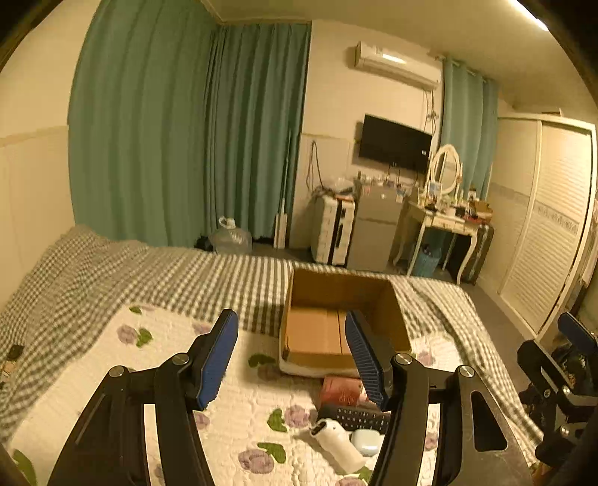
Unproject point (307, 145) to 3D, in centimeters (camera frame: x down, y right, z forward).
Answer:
(-101.9, 17.2, 196.0)

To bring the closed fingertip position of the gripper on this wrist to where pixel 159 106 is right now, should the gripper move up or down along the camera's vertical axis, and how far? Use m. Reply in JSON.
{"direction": "up", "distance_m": 0.998}

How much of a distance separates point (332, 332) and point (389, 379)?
1.372 ft

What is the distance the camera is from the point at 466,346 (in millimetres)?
388

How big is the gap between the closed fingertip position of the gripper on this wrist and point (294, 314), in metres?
0.37

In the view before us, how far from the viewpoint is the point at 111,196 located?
3.021 feet

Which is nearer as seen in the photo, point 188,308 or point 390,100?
point 188,308

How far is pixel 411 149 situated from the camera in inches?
71.01

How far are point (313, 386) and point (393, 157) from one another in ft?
6.94

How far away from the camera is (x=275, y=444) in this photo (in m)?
0.25

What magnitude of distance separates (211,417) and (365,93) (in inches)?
94.71

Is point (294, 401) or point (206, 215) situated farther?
point (206, 215)

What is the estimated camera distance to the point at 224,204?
88.40 inches

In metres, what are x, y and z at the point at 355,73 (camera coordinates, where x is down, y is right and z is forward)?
(-1.719, 0.622, 1.598)

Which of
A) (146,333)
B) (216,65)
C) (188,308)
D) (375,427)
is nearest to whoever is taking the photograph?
(375,427)

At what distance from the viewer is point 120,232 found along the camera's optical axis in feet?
3.45

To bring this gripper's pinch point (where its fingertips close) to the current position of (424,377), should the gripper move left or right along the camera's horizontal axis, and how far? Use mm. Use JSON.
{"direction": "right", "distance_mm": 48}

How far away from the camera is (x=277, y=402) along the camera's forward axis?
1.066 ft

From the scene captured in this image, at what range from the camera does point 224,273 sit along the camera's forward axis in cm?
57.8

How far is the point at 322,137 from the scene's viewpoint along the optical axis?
191.2 centimetres

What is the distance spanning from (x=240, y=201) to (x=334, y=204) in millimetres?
988

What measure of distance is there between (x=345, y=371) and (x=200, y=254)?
51.6 centimetres

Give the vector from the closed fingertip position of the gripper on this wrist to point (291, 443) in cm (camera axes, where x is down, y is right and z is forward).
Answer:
(24.2, 0.4, 12.8)

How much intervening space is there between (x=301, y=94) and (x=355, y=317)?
2226 millimetres

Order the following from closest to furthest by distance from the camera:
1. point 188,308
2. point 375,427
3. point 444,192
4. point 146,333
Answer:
1. point 375,427
2. point 146,333
3. point 188,308
4. point 444,192

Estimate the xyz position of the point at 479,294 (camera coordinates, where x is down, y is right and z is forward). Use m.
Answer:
(0.397, 1.994, 1.784)
